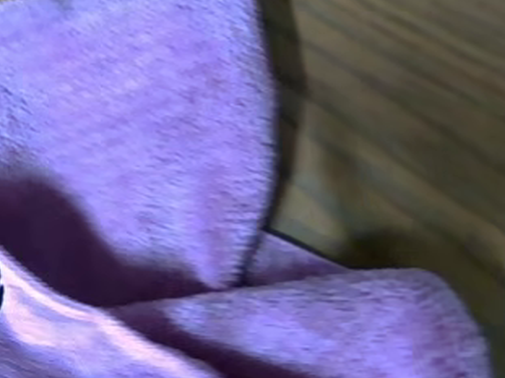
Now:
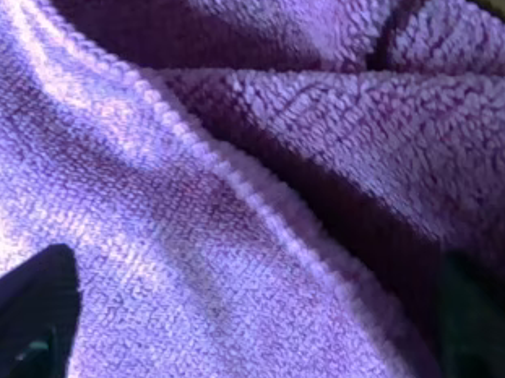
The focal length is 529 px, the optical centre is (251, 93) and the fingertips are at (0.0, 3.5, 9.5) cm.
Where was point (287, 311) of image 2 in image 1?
out of view
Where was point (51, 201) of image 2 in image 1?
out of view
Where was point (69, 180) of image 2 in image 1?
out of view
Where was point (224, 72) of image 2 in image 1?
[148, 301]
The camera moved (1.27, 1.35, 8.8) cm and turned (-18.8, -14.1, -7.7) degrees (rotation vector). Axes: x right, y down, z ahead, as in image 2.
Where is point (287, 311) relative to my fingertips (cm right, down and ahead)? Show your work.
Same point in image 1: out of view, so can't triangulate
Estimated depth ~ 11.5 cm
Right of the camera = (x - centre x) * depth / focal length = (287 - 251) * 11.5 / 529 = 0.8 cm
Down from the camera = (y - centre y) * depth / focal length = (311 - 93) * 11.5 / 529 = 4.7 cm
Offset = (right, down, depth) - fingertips = (0.8, 4.7, 11.5) - (0.0, 3.5, 9.5) = (0.8, 1.2, 2.0) cm
Between the fingers? no
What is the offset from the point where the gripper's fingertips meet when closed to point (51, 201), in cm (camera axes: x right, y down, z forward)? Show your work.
Same point in image 1: out of view, so can't triangulate
Estimated depth ~ 13.4 cm
Right of the camera = (x - centre x) * depth / focal length = (51 - 251) * 13.4 / 529 = -5.1 cm
Down from the camera = (y - centre y) * depth / focal length = (201 - 93) * 13.4 / 529 = 2.7 cm
Offset = (right, down, depth) - fingertips = (-5.1, 2.7, 13.4) - (0.0, 3.5, 9.5) = (-5.1, -0.8, 3.9) cm
Between the fingers? no
